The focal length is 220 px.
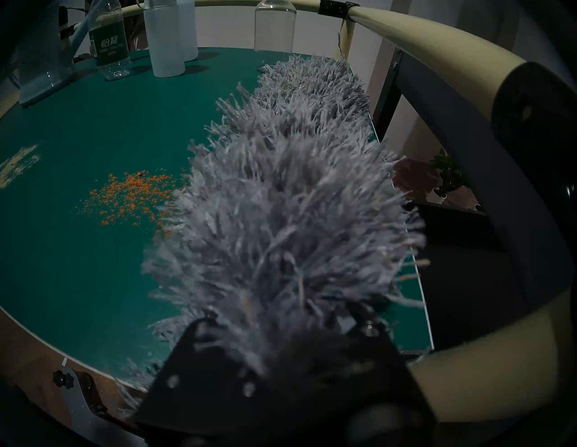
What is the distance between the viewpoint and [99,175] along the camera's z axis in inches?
6.28

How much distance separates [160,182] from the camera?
0.159m

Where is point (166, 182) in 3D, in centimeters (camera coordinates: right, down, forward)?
(-9.0, -3.1, 16.0)

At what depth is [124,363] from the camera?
8.6 cm

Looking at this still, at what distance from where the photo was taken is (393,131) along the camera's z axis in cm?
157.8

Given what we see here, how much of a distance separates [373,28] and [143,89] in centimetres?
30.5

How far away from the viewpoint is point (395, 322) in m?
0.107

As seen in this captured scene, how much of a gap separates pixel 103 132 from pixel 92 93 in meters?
0.166

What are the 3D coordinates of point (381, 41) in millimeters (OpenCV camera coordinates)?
(503, -953, 988)

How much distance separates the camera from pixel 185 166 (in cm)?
17.3

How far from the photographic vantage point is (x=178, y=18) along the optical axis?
0.256m

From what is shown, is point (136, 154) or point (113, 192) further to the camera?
point (136, 154)

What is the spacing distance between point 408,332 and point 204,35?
1.734m

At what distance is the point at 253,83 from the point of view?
302 millimetres

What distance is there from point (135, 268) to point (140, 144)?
0.133 m

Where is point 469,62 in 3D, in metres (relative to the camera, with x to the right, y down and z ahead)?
(0.067, -0.058, 0.061)

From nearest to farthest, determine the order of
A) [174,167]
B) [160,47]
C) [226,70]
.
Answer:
1. [174,167]
2. [160,47]
3. [226,70]

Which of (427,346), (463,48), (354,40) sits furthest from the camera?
(354,40)

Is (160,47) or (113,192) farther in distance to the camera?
(160,47)

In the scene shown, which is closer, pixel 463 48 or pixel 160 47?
pixel 463 48

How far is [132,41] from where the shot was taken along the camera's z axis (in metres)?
1.011

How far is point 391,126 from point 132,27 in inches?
70.77

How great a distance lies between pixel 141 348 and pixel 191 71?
39.8cm
